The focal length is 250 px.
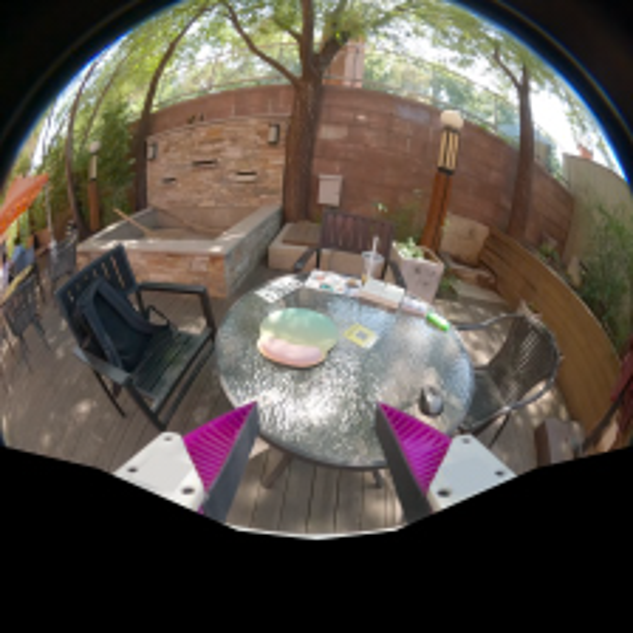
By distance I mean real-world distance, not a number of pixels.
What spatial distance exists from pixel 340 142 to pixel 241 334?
11.160 ft

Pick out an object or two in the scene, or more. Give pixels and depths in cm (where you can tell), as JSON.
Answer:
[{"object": "brick wall", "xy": [241, 142], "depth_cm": 273.3}, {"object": "round glass-topped patio table", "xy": [306, 411]}, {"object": "dark metal-framed chair", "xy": [128, 334], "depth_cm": 84.6}]

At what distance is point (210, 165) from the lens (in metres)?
2.929

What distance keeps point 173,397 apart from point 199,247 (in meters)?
1.289

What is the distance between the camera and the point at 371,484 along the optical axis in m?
0.985

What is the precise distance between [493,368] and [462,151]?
3399mm

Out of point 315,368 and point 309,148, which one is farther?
point 309,148

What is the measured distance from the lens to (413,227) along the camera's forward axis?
3504 mm

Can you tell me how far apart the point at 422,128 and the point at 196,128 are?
336.2cm

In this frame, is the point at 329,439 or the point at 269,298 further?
the point at 269,298

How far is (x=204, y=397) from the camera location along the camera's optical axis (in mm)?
1283

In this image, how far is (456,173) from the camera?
284.9 cm

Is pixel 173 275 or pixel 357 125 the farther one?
pixel 357 125

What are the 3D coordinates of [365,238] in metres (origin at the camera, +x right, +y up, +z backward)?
(0.321, 0.504, -1.548)

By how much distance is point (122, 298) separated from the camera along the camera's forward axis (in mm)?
859

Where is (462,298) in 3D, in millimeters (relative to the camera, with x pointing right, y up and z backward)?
(1759, 213, -2628)

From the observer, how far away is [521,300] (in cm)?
237.8

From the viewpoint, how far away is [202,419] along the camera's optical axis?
1.160 m
